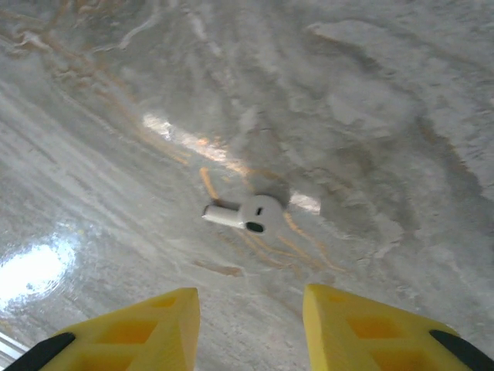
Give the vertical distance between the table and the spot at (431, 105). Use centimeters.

0.0

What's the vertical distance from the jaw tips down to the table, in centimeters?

3.2

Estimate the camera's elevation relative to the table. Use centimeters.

9.4

